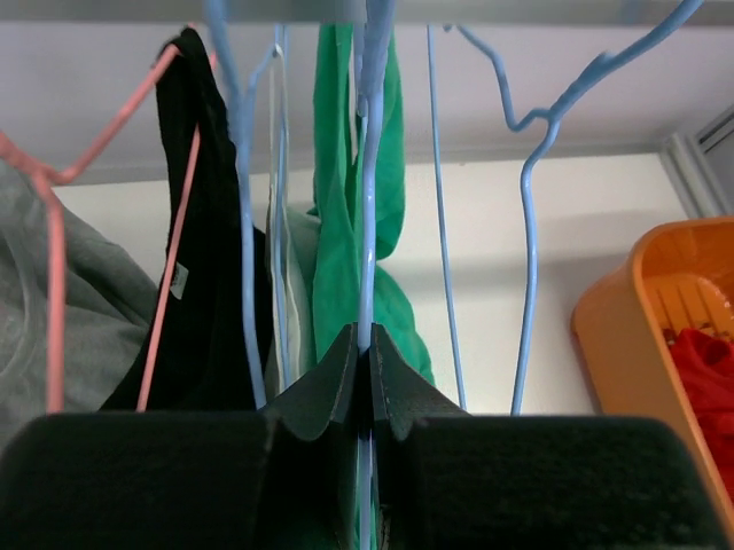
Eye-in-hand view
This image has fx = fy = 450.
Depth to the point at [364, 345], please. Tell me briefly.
Estimated at 125 mm.
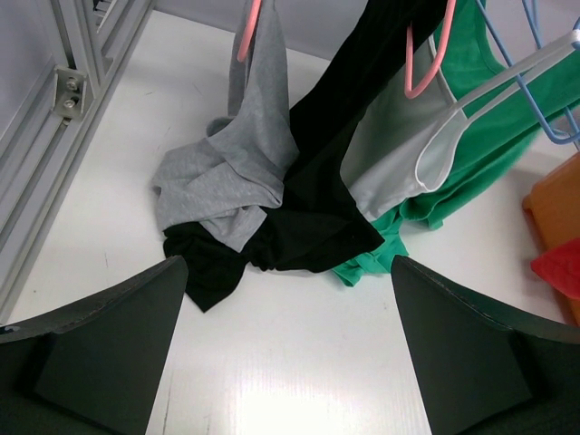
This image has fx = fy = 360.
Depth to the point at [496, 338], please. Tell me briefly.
Estimated at 75 mm.
